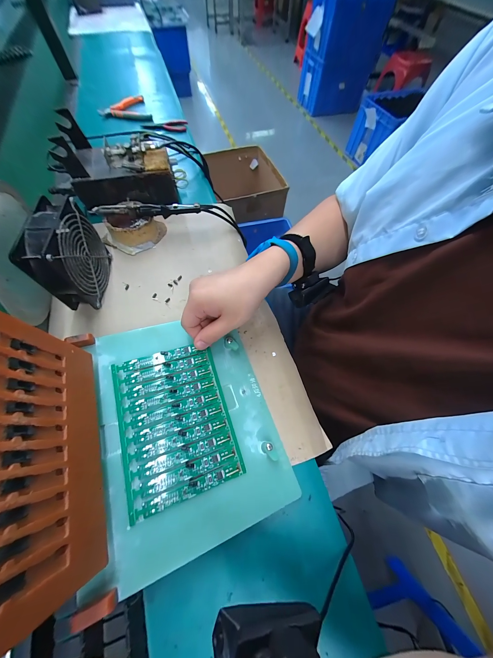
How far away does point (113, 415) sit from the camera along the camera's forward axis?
26.0 cm

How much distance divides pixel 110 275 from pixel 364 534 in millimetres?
1227

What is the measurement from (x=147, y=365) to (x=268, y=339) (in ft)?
0.573

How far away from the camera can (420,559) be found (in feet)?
2.723

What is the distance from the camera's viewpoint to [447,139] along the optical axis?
18.1 cm

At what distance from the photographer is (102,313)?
1.187ft

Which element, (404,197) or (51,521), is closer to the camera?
(51,521)

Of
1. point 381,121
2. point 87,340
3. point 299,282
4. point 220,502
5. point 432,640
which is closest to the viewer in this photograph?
point 220,502

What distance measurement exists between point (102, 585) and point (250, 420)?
189 mm

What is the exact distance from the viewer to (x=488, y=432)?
149 millimetres

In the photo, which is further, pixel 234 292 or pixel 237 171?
pixel 237 171

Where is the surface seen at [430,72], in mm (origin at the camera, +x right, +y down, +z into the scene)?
(1380, -1929, 1659)

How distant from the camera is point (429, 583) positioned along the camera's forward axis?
2.540 feet

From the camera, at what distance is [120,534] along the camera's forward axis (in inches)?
8.46

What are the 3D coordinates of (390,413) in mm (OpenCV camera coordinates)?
(150, 87, 238)

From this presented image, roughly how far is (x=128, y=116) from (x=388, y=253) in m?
0.854

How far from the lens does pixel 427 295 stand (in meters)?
0.190

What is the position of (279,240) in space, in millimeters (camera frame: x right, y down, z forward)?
(47, -128, 321)

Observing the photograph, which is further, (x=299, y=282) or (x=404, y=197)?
(x=299, y=282)

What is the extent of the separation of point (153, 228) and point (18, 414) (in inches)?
13.96

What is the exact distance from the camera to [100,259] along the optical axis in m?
0.362

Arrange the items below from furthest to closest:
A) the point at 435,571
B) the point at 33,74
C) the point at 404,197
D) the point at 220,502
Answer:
the point at 33,74, the point at 435,571, the point at 220,502, the point at 404,197

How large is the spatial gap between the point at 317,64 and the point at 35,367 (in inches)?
110.06
